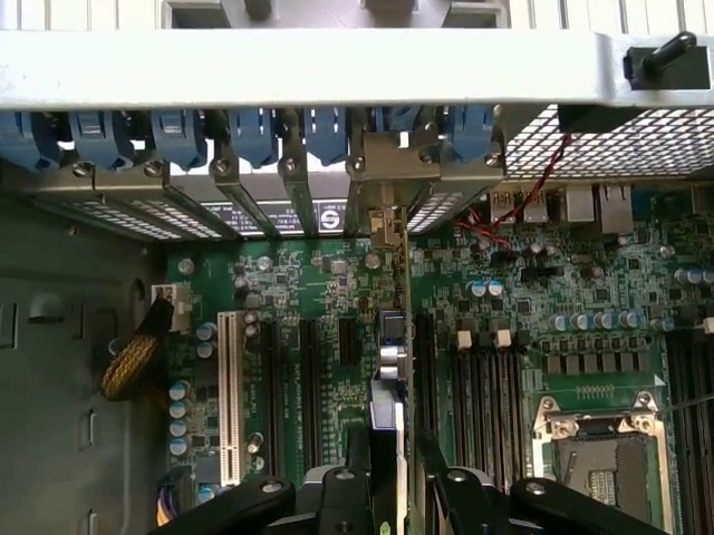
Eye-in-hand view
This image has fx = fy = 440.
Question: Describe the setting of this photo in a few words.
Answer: Inside an open computer case

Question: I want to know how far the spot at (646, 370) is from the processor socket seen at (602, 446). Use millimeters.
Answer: 48 millimetres

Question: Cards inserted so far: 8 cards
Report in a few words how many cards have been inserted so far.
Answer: 8 cards

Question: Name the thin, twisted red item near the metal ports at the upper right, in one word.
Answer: Wire

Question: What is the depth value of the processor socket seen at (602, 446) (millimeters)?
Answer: 237 millimetres

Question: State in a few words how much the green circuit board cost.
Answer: Can't tell from the photo

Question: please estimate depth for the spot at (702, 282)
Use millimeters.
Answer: 246 millimetres

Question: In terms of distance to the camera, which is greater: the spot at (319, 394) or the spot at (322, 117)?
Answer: the spot at (319, 394)

